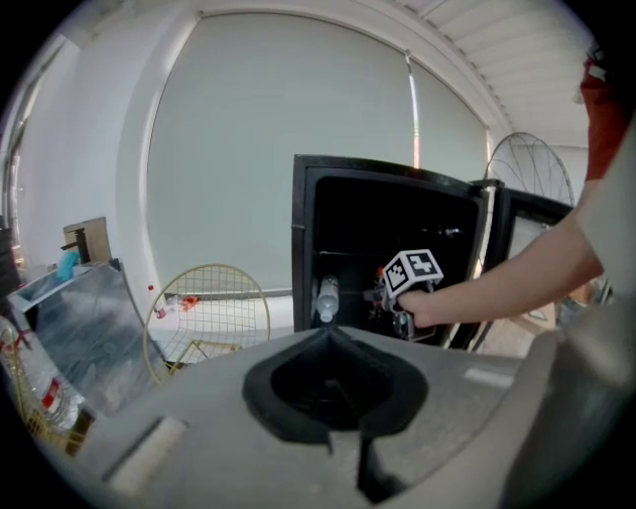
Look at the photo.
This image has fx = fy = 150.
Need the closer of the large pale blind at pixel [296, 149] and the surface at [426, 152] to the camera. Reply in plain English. The large pale blind at pixel [296, 149] is nearer.
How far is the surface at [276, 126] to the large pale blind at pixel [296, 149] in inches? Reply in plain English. Best guess: 6.7in.
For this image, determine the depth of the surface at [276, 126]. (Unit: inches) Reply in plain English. 25.5in.
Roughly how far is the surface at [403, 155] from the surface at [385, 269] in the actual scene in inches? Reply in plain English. Estimated: 40.4in.
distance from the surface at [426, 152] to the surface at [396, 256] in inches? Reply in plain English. Approximately 48.4in.
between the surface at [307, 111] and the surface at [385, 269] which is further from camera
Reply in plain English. Farther: the surface at [307, 111]
